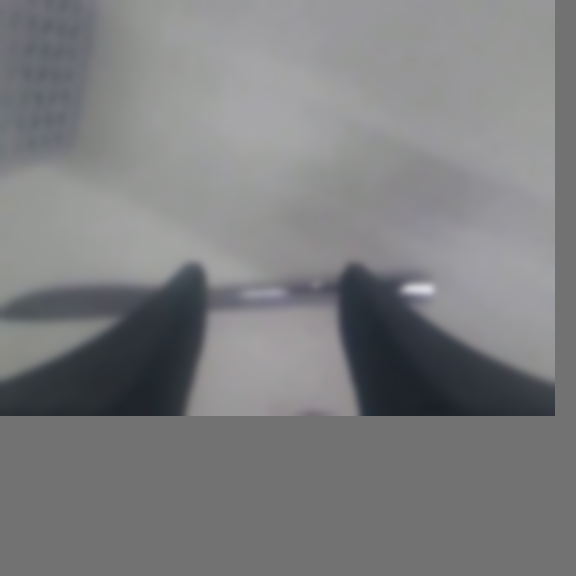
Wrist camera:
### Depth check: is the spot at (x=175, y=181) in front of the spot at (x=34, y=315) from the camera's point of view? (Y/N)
Y

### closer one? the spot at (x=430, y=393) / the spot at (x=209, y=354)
The spot at (x=430, y=393)

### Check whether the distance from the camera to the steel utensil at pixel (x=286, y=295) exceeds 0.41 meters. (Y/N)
N

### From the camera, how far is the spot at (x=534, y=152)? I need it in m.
Approx. 0.156 meters

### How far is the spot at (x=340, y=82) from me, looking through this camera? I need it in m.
Approx. 0.166 meters

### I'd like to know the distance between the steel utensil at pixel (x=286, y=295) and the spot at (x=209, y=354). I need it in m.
Approx. 0.051 meters

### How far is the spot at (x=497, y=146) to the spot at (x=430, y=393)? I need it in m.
Approx. 0.122 meters

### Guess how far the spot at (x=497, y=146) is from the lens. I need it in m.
Approx. 0.158 meters

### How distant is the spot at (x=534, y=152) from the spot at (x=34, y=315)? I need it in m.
Approx. 0.244 meters

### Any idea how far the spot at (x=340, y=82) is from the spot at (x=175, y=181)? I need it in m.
Approx. 0.084 meters

